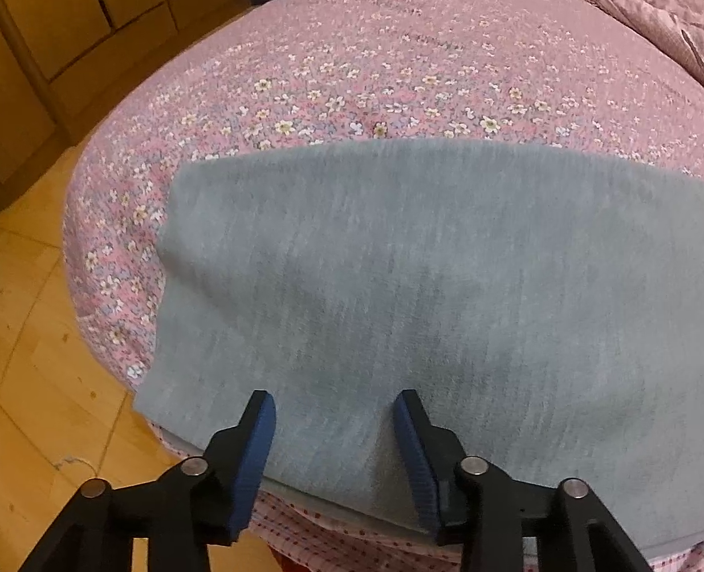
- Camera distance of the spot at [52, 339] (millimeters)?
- 624 millimeters.
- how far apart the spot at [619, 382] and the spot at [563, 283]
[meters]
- It comes to 0.042 meters.
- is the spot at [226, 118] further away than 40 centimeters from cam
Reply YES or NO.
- NO
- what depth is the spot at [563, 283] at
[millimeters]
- 113 millimeters, roughly.
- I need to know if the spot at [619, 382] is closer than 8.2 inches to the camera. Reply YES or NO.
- YES
